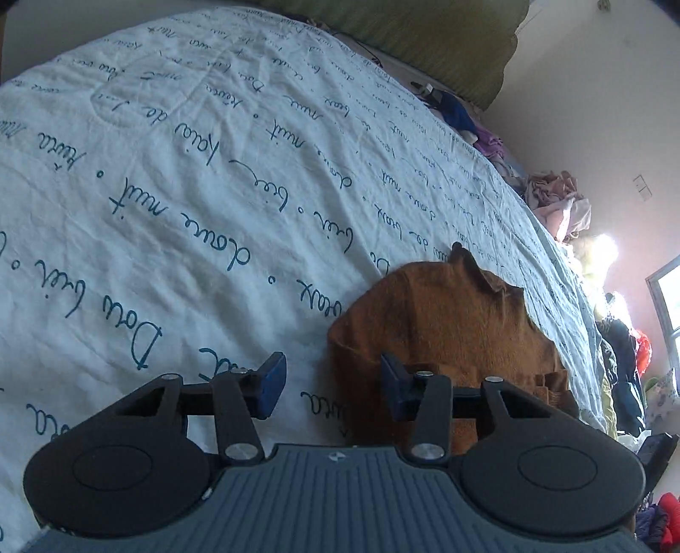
[request] Depth reading at the spot at x=472, y=225 in mm? Leave out the unit.
[reply] 444
[request] Check if the spot at x=562, y=79 is closer to camera than the spot at x=317, y=18. Write 1 for yes and 0 for no.
[reply] 0
[request] Determine whether the spot at x=240, y=337 or the spot at x=352, y=27 is closer to the camera.
[reply] spot at x=240, y=337
[request] How much further away from here is the spot at x=345, y=35 than the spot at x=396, y=314 in mm? Leave out the unit.
[reply] 594
[request] How far do you reckon the spot at x=472, y=225 is from the spot at x=240, y=337 in mm? Leave out the unit.
[reply] 399
